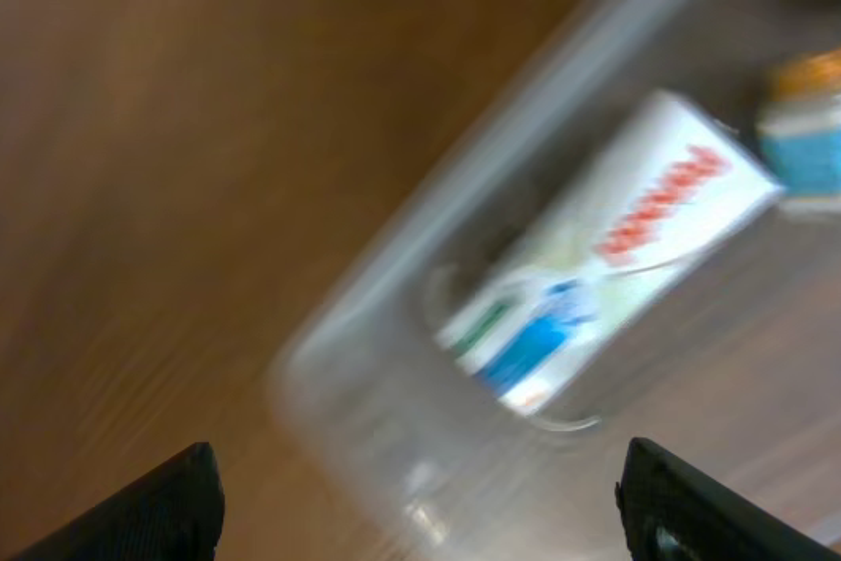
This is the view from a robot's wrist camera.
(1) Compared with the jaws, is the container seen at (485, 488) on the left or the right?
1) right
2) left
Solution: 1)
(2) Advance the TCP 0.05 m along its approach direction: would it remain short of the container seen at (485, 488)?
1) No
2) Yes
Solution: 2)
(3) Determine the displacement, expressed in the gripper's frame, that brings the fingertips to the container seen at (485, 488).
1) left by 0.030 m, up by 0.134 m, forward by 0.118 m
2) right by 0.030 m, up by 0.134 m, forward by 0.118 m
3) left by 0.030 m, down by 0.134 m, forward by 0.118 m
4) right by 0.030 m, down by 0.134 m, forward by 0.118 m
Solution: 4)
